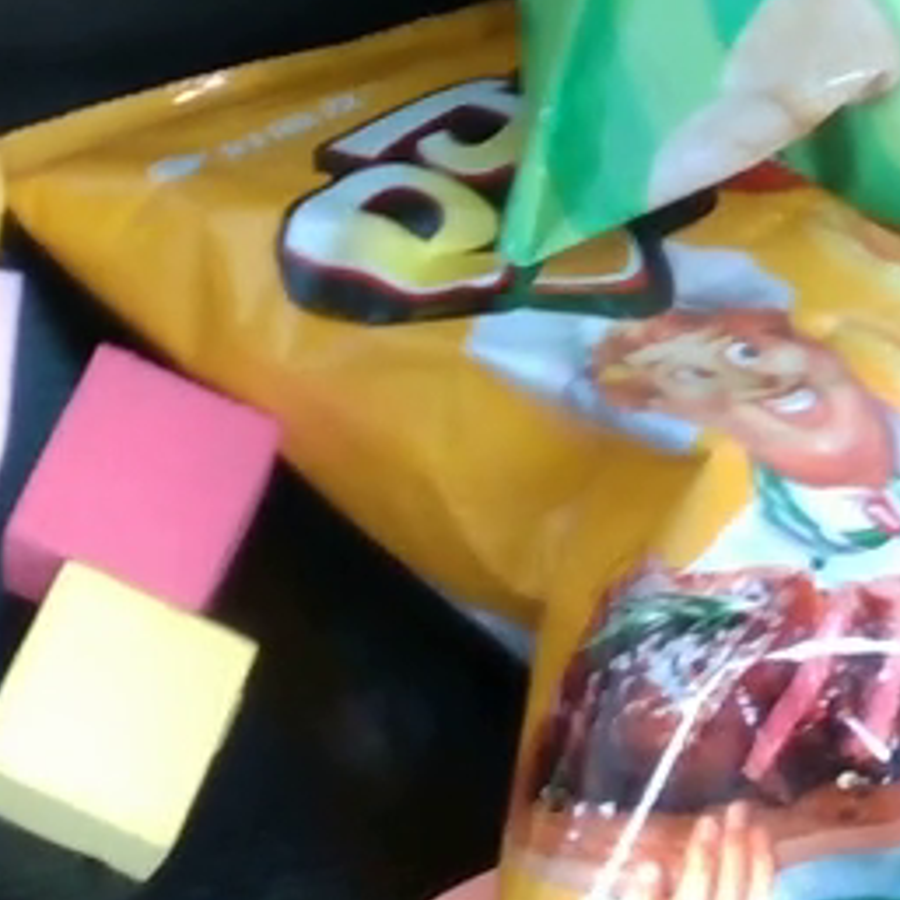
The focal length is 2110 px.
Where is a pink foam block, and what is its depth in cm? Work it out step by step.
Pixel: (148, 485)
Opposite edges: (38, 457), (236, 547)
Size in the image = √((236 - 38)² + (547 - 457)²) = 217 px
True size ≈ 3.8 cm
Distance = focal length × true size / size in the image = 2110 × 3.8 / 217 = 36.9 cm
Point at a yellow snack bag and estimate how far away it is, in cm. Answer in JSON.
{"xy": [786, 471], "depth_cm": 30.4}
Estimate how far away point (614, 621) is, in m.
0.30
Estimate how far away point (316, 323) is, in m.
0.36
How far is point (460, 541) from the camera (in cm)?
35.1
